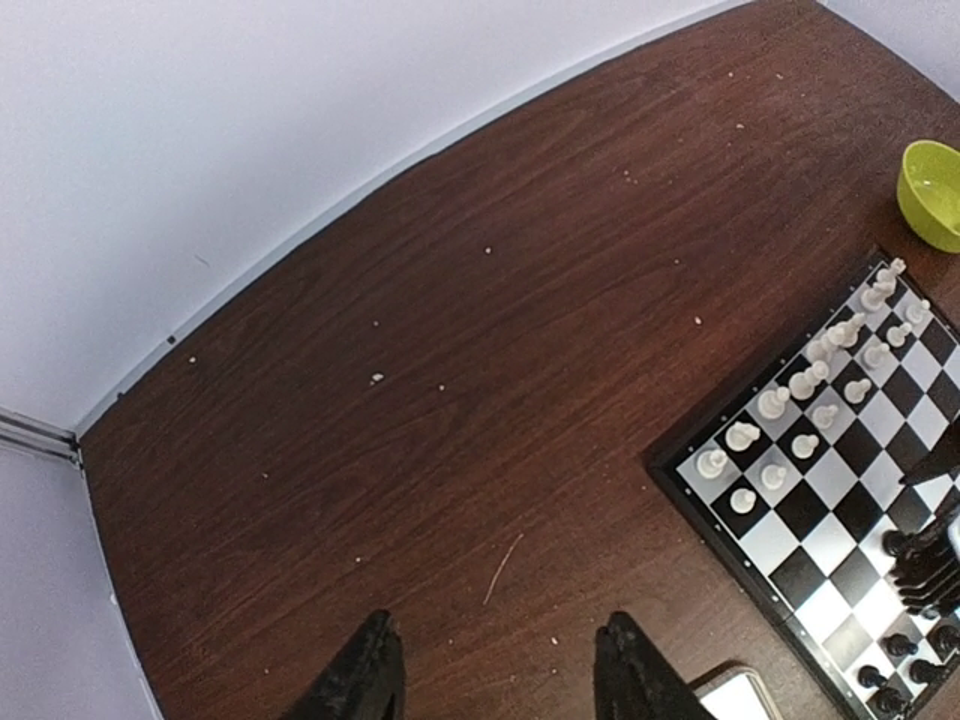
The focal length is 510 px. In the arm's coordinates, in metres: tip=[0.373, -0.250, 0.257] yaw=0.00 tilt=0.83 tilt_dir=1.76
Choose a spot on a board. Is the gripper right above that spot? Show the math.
Board: pixel (804, 554)
Where the gripper would land: (572, 589)
Gap right in the image: about 0.157 m
Gap up in the image: about 0.009 m
Image right, in the arm's axes = (cos(yaw), sin(yaw)) = (cos(0.00), sin(0.00)) = (1.000, 0.000)
Image up, in the arm's axes = (-sin(yaw), cos(yaw)) = (0.000, 1.000)
Move = gap right * image right + gap up * image up = 0.157 * (1.000, 0.000) + 0.009 * (0.000, 1.000) = (0.157, 0.009) m
Goal = tip + move = (0.373, -0.250) + (0.157, 0.009) = (0.530, -0.241) m
Length of the move = sqrt(0.157^2 + 0.009^2) = 0.157 m
Lined up (within 0.02 m)? 0.157 >= 0.02, so no
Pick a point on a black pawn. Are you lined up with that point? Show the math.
Black pawn: pixel (897, 644)
Where the gripper would land: (572, 589)
Gap right in the image: about 0.228 m
Gap up in the image: about -0.066 m
Image right, in the arm's axes = (cos(yaw), sin(yaw)) = (cos(0.00), sin(0.00)) = (1.000, 0.000)
Image up, in the arm's axes = (-sin(yaw), cos(yaw)) = (0.000, 1.000)
Move = gap right * image right + gap up * image up = 0.228 * (1.000, 0.000) + (-0.066) * (0.000, 1.000) = (0.228, -0.066) m
Goal = tip + move = (0.373, -0.250) + (0.228, -0.066) = (0.601, -0.316) m
Length of the move = sqrt(0.228^2 + (-0.066)^2) = 0.237 m
Lined up (within 0.02 m)? 0.237 >= 0.02, so no
